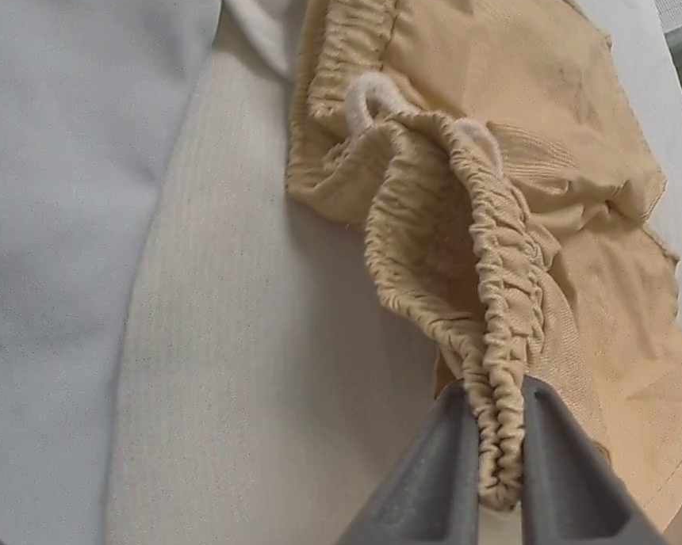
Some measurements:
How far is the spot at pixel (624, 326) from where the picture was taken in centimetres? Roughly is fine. approx. 28 cm
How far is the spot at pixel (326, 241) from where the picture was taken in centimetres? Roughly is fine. approx. 15 cm
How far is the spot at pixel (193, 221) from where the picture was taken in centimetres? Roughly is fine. approx. 13 cm
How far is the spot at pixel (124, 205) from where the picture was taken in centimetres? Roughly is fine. approx. 11 cm
